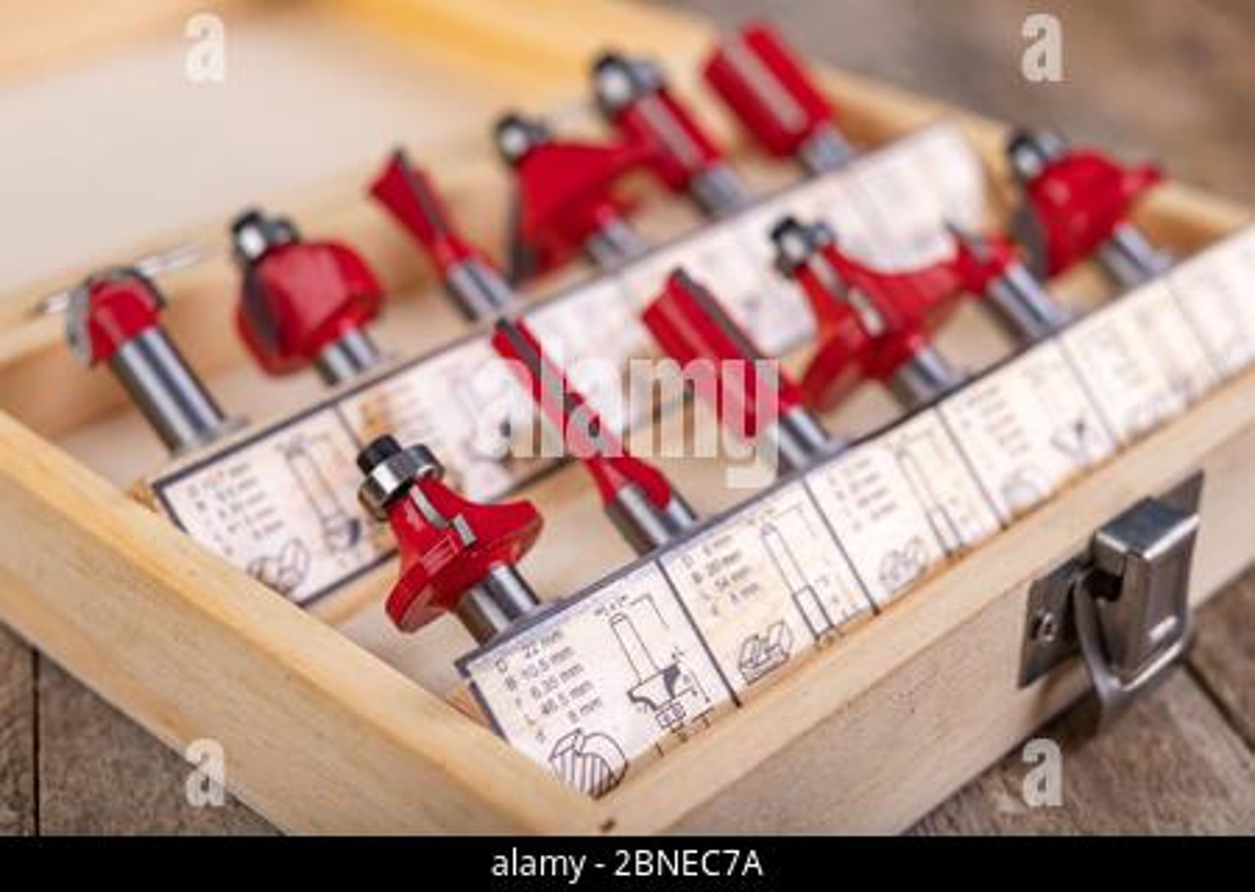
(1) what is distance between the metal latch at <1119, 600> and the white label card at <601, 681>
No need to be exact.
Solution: 9 cm
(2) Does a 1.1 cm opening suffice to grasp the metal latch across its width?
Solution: no
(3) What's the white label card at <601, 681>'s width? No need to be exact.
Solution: 3 cm
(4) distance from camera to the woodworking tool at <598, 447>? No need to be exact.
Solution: 49 cm
